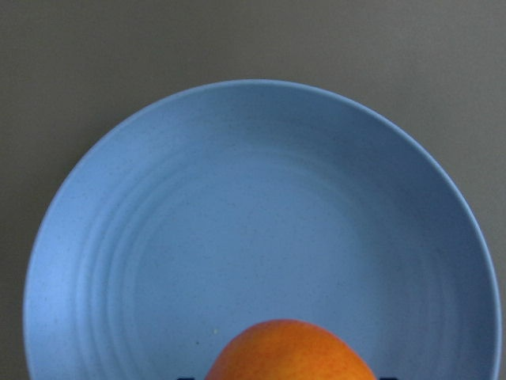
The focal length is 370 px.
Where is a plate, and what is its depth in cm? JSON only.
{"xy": [243, 203], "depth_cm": 20.1}
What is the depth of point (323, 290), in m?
0.195
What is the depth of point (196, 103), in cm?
18.0
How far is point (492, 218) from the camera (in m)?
0.192
